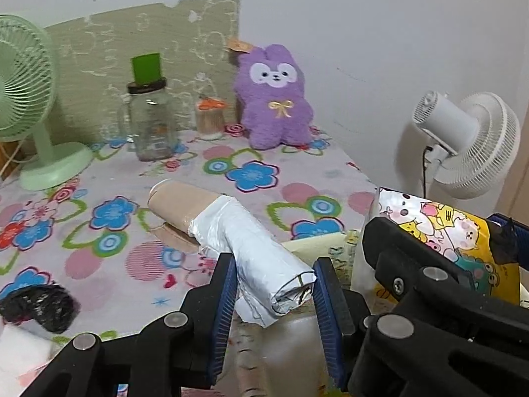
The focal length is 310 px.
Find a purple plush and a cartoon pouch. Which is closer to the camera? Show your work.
Purple plush: at (270, 82), depth ≈ 54.0 cm
Cartoon pouch: at (480, 246), depth ≈ 10.5 cm
Depths: 10.5 < 54.0
Closer to the camera: cartoon pouch
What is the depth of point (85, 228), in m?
0.36
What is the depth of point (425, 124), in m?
0.63
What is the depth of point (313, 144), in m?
0.57
